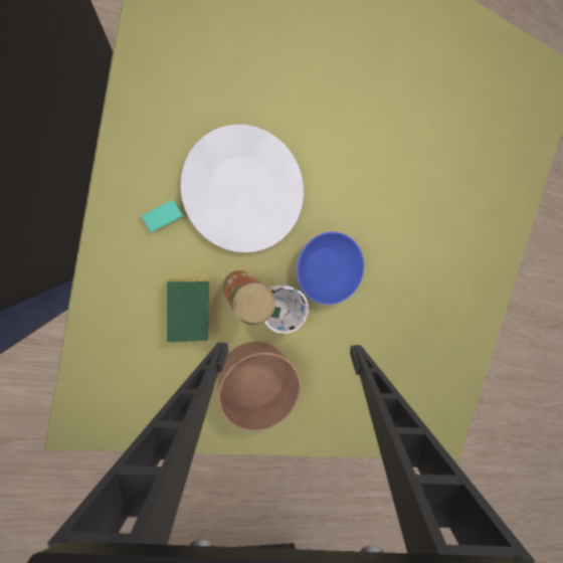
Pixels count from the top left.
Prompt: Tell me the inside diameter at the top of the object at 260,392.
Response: 12 cm

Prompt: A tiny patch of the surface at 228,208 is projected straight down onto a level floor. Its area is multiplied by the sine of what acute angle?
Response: 90°

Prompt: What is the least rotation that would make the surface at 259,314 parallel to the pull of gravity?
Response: 89°

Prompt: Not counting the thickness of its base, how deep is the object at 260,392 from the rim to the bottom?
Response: 6 cm

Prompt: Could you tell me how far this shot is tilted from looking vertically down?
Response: 19°

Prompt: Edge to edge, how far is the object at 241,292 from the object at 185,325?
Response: 2 cm

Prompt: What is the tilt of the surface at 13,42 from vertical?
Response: 0°

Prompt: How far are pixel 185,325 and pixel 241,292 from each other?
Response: 14 cm

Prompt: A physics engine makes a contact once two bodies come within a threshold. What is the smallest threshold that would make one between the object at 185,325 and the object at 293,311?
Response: 8 cm

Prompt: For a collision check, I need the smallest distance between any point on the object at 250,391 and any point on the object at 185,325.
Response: 5 cm

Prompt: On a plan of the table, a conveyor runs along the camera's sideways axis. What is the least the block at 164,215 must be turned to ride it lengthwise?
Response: 27°

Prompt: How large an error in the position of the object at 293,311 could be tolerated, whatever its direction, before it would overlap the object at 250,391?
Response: 3 cm

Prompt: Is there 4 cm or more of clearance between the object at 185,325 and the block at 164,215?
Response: Yes

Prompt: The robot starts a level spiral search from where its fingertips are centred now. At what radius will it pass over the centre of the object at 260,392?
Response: 19 cm

